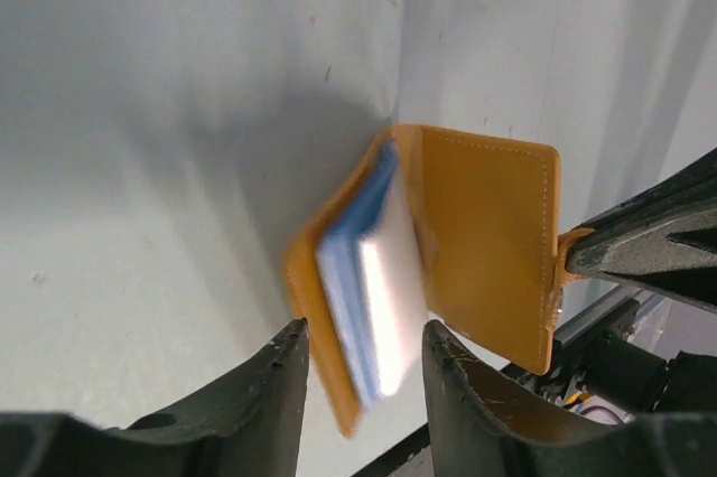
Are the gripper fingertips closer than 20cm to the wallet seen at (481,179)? yes
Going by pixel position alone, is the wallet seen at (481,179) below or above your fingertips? above
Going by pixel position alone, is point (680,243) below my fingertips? no
